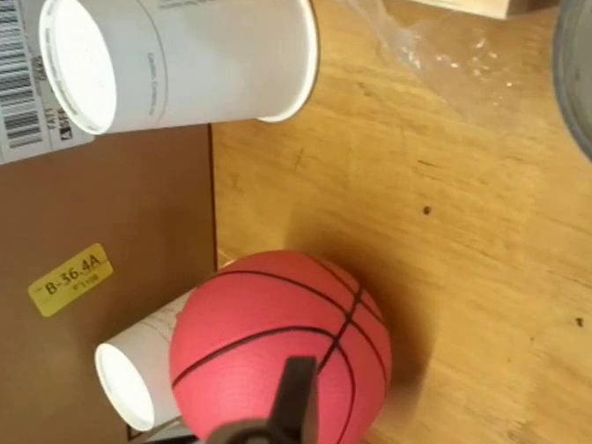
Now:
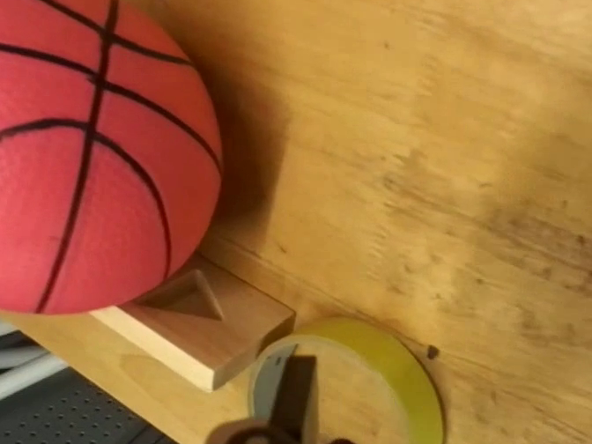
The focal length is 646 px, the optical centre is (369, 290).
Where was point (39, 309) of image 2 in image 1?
out of view
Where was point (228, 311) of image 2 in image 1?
out of view
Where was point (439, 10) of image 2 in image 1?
[543, 350]
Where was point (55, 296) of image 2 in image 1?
out of view
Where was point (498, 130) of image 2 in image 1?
[584, 423]
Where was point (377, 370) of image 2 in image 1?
out of view
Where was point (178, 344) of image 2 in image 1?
out of view
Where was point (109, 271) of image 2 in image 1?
out of view
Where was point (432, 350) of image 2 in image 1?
out of view
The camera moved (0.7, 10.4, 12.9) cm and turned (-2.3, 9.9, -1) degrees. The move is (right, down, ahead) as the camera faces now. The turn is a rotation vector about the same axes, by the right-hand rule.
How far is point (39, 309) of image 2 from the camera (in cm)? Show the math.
Match in image 1: out of view, so can't triangulate
Depth by eye ≈ 21.8 cm
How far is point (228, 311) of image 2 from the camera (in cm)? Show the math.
Match in image 1: out of view, so can't triangulate
Depth by eye ≈ 27.5 cm
